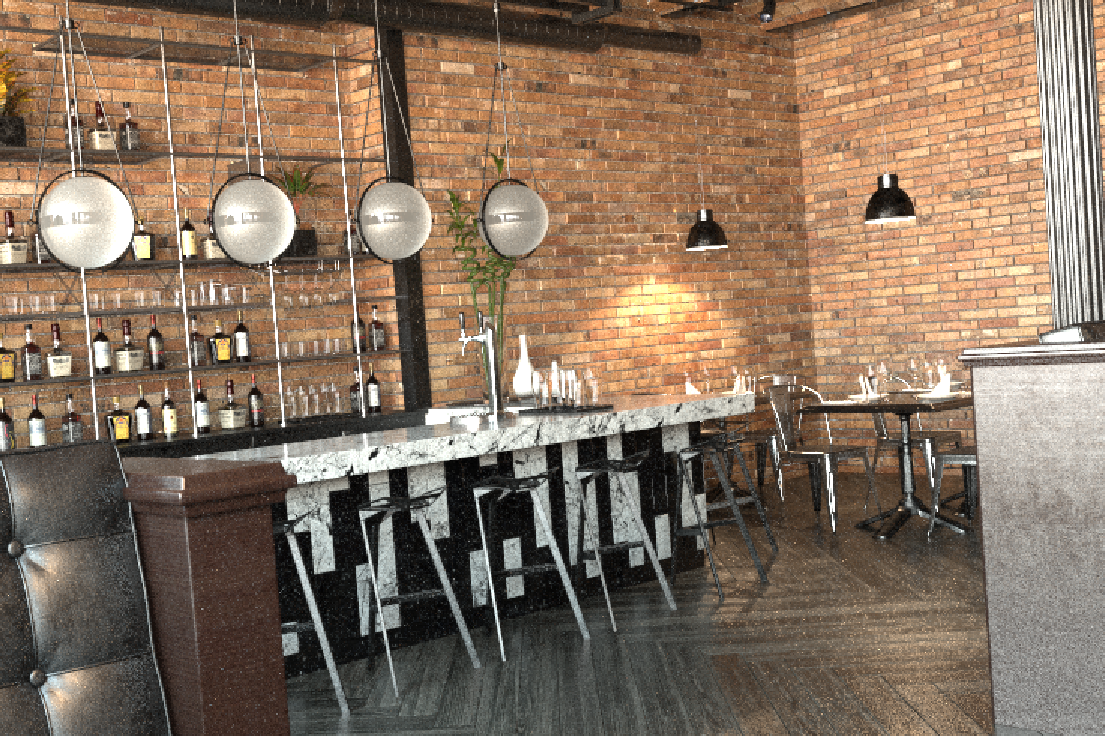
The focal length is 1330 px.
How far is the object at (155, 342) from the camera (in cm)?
712.7
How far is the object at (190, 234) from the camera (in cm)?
727.4
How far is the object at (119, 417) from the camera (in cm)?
697.4
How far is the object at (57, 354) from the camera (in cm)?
675.2
